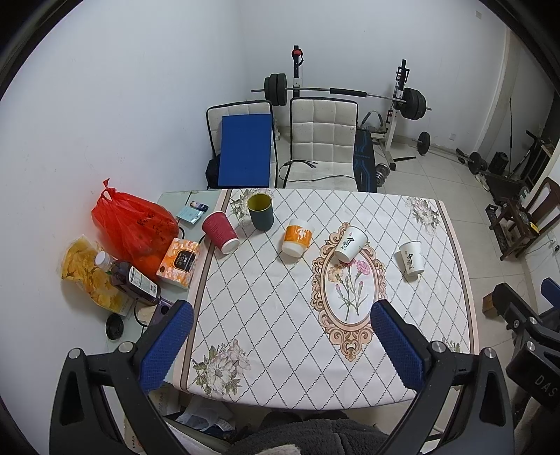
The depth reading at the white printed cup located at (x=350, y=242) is 0.54 m.
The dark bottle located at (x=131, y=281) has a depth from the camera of 0.42 m.
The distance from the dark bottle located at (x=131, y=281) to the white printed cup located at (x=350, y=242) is 0.56 m.
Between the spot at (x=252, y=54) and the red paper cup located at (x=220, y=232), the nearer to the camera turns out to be the red paper cup located at (x=220, y=232).
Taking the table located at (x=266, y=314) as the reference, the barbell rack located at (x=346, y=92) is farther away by 0.98 m.
